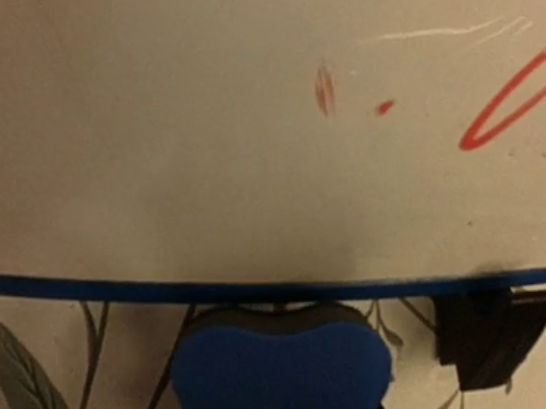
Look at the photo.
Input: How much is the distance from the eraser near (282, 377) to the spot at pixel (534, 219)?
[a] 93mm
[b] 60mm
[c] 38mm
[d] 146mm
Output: b
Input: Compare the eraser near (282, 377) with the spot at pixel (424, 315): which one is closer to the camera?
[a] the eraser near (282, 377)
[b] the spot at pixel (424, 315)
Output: a
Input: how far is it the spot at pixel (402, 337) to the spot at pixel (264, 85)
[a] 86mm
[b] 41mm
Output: a
